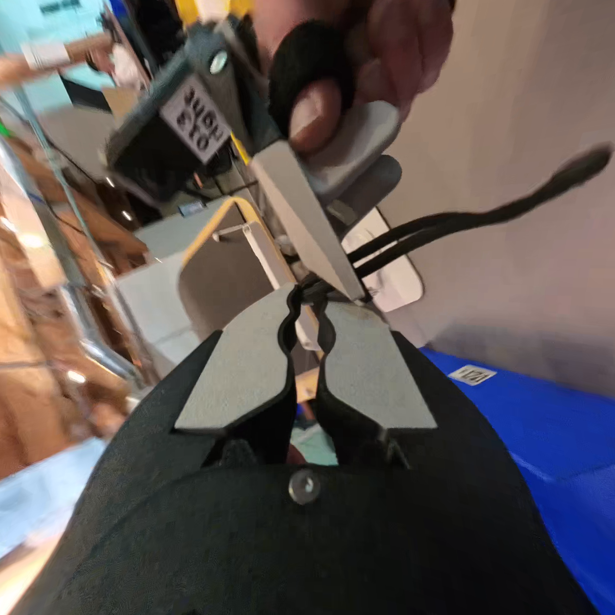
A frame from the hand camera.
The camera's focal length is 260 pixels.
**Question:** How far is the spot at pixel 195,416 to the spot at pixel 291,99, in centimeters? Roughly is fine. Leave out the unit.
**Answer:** 11

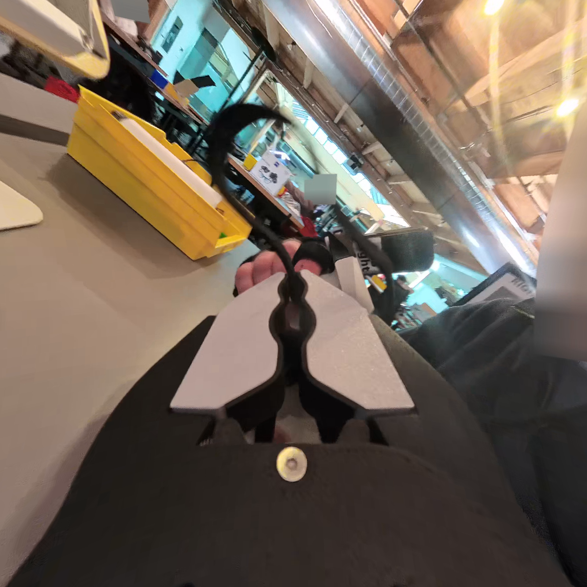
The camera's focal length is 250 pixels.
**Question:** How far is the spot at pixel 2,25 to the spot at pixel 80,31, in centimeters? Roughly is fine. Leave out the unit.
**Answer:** 5

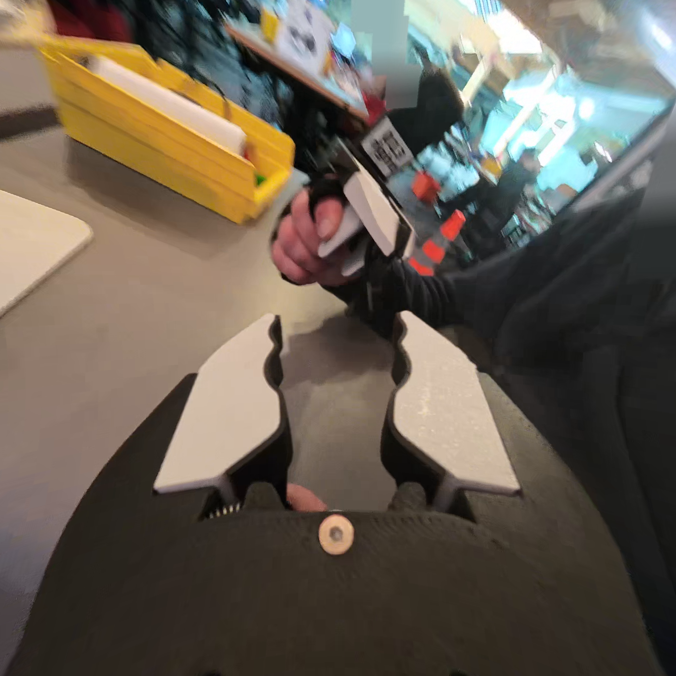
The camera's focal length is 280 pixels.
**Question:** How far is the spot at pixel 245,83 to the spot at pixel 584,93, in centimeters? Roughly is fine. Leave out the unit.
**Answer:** 495

